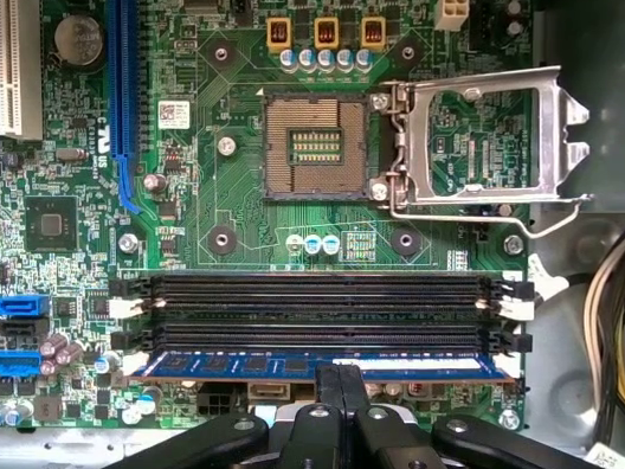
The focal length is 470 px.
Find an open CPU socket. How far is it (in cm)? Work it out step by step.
Location: (311, 143)
Edges: (316, 95), (316, 199)
Size in pixels = 199 − 95 = 104 px
Physical size ≈ 4.2 cm
Depth = focal length × physical size / size in pixels = 470 × 4.2 / 104 = 19.0 cm
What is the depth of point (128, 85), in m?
0.18
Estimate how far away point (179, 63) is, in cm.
19.0
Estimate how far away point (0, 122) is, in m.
0.18
